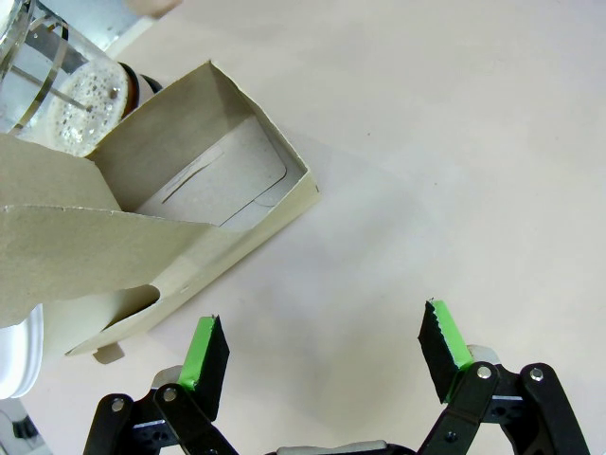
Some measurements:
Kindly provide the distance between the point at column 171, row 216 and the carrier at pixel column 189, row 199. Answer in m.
0.020
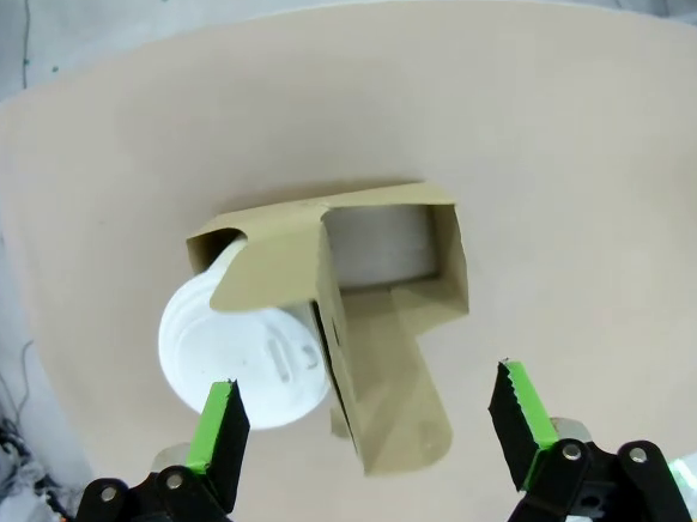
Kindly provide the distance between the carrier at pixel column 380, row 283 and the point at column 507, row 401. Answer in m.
0.260
